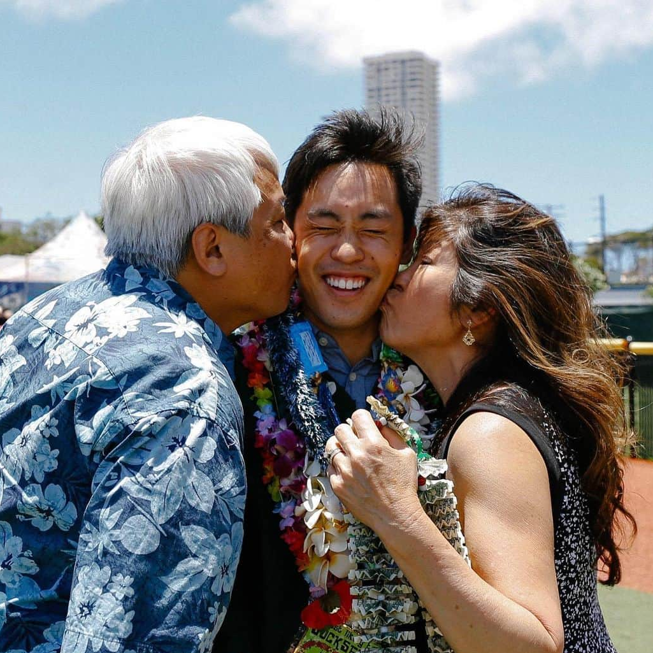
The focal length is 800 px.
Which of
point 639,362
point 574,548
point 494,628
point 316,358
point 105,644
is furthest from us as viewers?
point 639,362

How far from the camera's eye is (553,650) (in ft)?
6.17

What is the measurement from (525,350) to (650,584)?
463cm

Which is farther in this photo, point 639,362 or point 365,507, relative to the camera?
point 639,362

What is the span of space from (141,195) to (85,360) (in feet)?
1.56

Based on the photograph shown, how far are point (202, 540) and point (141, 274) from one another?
0.68 m

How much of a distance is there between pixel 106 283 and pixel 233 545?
2.26 feet

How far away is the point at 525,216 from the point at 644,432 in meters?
8.71

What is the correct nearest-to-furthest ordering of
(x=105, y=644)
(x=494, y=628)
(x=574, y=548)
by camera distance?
(x=105, y=644), (x=494, y=628), (x=574, y=548)

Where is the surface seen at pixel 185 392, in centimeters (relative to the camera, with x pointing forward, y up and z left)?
(158, -13, 28)

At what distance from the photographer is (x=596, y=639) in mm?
2284

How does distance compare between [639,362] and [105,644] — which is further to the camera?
[639,362]

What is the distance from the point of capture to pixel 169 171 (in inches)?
75.9

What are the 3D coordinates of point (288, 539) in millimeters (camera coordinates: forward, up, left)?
(2332, -620, 112)

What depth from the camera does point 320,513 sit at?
2.26 metres

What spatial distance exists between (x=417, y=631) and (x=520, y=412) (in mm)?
631

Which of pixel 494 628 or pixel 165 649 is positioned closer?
pixel 165 649

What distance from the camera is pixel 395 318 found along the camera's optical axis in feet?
8.64

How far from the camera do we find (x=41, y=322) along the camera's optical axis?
182 cm

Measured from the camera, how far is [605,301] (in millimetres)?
35257

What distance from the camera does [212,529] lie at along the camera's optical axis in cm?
156

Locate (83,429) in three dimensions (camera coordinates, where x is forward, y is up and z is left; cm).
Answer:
(160, -21, 49)

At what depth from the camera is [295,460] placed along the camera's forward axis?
2445mm
